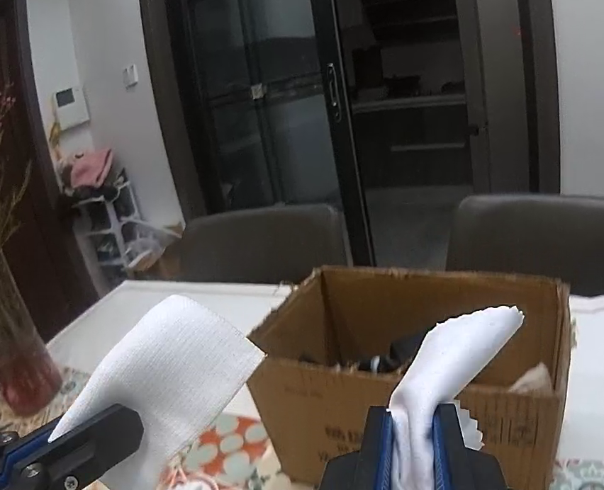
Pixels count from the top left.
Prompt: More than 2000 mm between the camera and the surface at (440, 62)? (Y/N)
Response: Y.

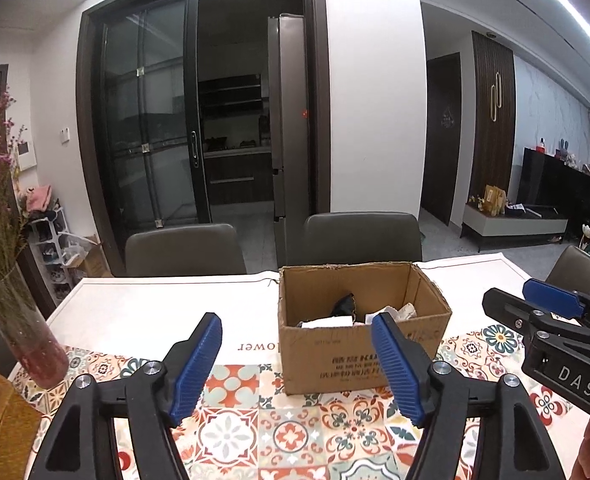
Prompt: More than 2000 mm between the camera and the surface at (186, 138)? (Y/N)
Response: N.

